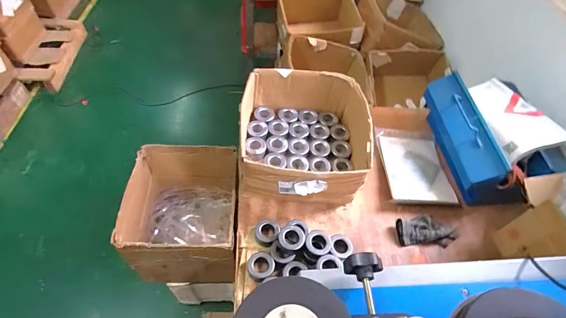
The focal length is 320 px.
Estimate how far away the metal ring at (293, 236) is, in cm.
74.9
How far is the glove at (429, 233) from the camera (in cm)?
83.7
